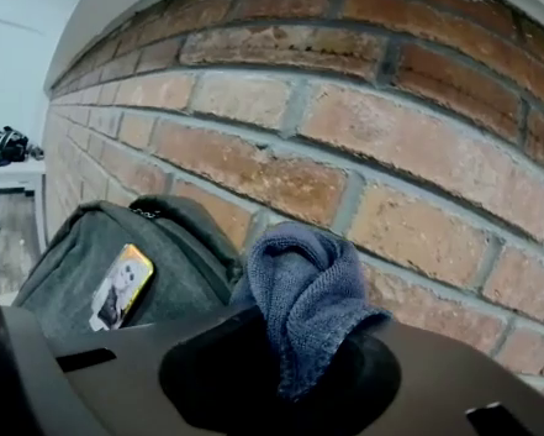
Q1. From where this photo was taken, how far away is the point at [236, 111]? A rough figure will do. Answer in a sentence.
A1. From where the picture was taken, the point at [236, 111] is about 15 cm away.

Q2. What's the range from the camera to the point at [180, 264]? A rough figure will do. Answer in a sentence.
A2. Looking through the camera, the point at [180, 264] is about 12 cm away.

Q3. Tell me the distance between the camera and the point at [315, 310]. A rough figure will do. Answer in a sentence.
A3. The point at [315, 310] appears at a camera distance of 8 cm.

Q4. What's the camera depth reading for the point at [311, 267]? A rough figure will do. Answer in a sentence.
A4. From the lens, the point at [311, 267] is about 10 cm away.

Q5. Which is the closer of the two, the point at [385, 330] or the point at [211, 90]? Answer in a sentence.
A5. Looking at the point at [385, 330] and the point at [211, 90], what sits nearer the lens is the point at [385, 330].

Q6. Let me know the depth of the point at [344, 329]. A rough figure will do. Answer in a sentence.
A6. The depth of the point at [344, 329] is 7 cm.

Q7. The point at [211, 90] from the point at [180, 264], distance? A rough figure will do. Answer in a sentence.
A7. distance from the point at [211, 90] to the point at [180, 264] is roughly 16 cm

